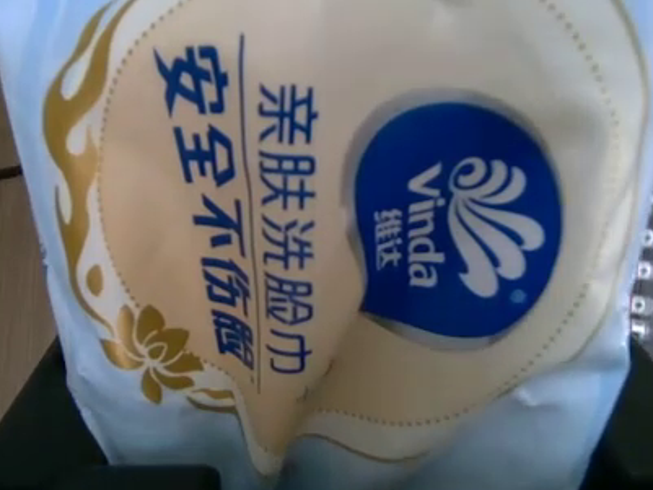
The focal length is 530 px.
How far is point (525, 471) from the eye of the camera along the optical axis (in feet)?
0.241

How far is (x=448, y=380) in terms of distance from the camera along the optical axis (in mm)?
67

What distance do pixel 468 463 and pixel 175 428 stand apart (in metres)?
0.039

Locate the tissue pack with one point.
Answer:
(321, 204)

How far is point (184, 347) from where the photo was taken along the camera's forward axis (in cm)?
6.6

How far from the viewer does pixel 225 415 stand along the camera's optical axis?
0.231 ft

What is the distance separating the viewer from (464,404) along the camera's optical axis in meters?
0.068

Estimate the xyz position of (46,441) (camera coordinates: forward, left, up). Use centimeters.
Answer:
(7.0, 3.9, -2.7)

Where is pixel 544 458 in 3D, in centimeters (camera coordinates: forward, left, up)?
(7.3, -2.8, -2.8)

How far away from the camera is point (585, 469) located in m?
0.076

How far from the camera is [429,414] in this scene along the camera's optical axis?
0.069 m

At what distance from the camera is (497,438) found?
2.80 inches
